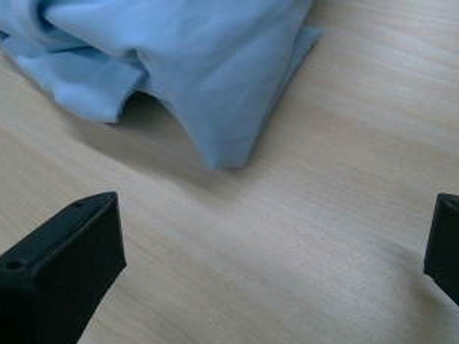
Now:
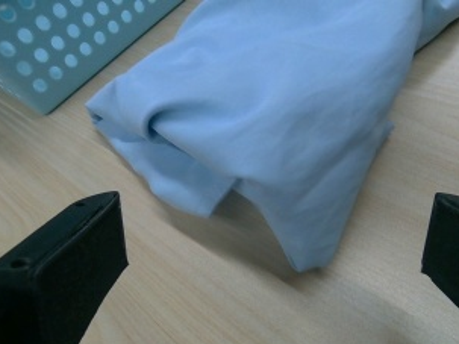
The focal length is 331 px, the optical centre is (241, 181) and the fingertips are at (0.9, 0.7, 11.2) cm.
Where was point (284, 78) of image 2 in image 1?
out of view
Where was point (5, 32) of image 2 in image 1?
out of view
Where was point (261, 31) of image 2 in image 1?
out of view
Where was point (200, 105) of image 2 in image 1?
out of view
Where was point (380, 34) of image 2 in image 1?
out of view
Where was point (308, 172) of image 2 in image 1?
[211, 47]
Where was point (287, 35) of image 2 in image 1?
out of view
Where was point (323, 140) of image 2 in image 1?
[228, 14]
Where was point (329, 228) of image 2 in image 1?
[242, 116]
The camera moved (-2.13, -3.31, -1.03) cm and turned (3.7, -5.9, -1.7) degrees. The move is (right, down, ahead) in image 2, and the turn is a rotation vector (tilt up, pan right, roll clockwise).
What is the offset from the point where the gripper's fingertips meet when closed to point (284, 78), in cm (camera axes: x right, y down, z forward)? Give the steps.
In image 1: out of view, so can't triangulate
Estimated depth ≈ 13.4 cm
Right of the camera = (x - centre x) * depth / focal length = (284 - 241) * 13.4 / 331 = 1.7 cm
Down from the camera = (y - centre y) * depth / focal length = (78 - 181) * 13.4 / 331 = -4.2 cm
From the fingertips = (right, down, depth) - fingertips = (1.7, -4.2, 13.4) - (0.9, 0.7, 11.2) = (0.8, -4.9, 2.2) cm
Between the fingers? no
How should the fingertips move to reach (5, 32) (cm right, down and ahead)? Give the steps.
In image 1: out of view, so can't triangulate
Estimated depth ≈ 21.2 cm
Right of the camera ≈ -15.3 cm
Down from the camera ≈ -9.7 cm
From the fingertips = (right, down, depth) - fingertips = (-15.3, -9.7, 21.2) - (0.9, 0.7, 11.2) = (-16.2, -10.4, 10.0) cm
Between the fingers? no
